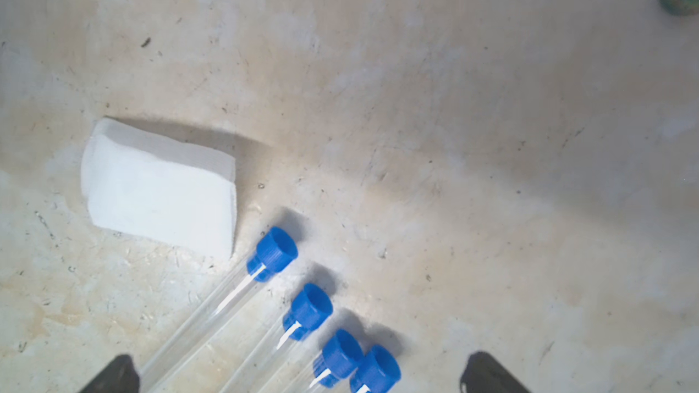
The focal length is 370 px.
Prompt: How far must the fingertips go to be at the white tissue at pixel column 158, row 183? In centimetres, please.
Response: 11.0 cm

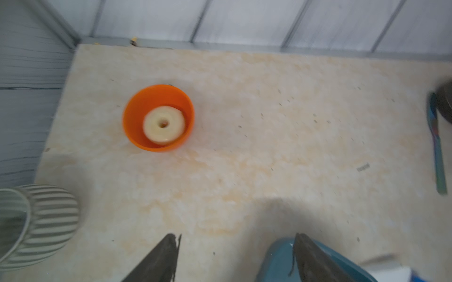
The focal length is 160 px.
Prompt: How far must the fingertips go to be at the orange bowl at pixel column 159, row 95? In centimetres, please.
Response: 25.1 cm

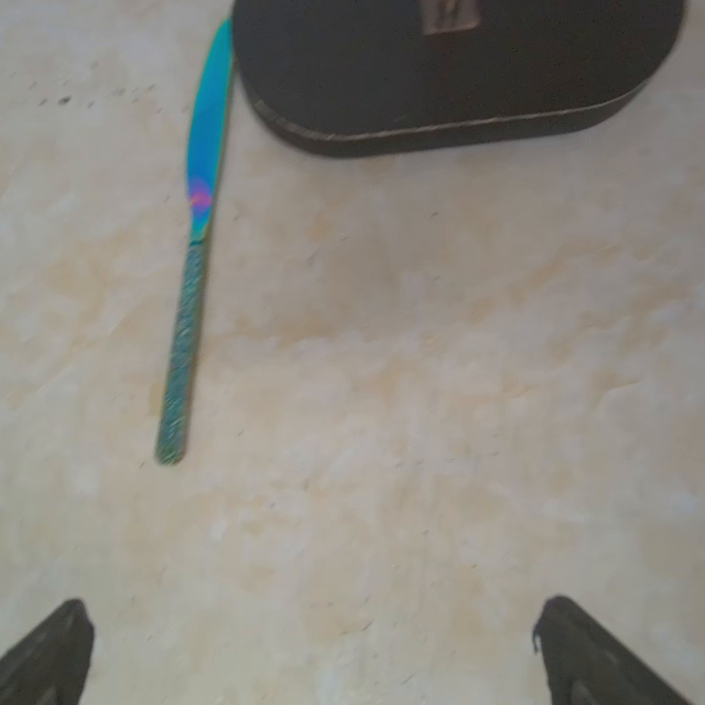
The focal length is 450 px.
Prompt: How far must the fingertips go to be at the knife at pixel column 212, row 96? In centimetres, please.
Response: 23.5 cm

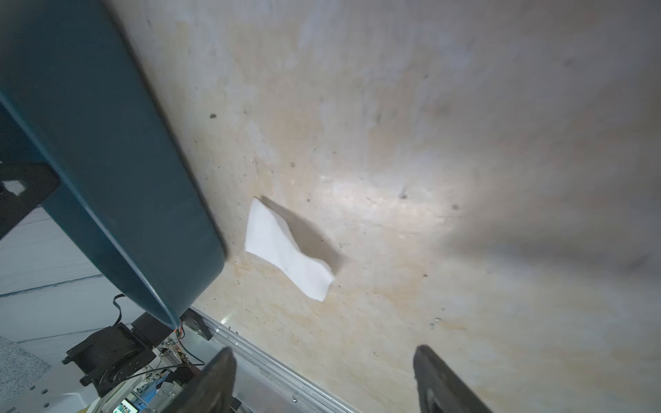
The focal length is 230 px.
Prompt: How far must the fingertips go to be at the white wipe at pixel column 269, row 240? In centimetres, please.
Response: 9.1 cm

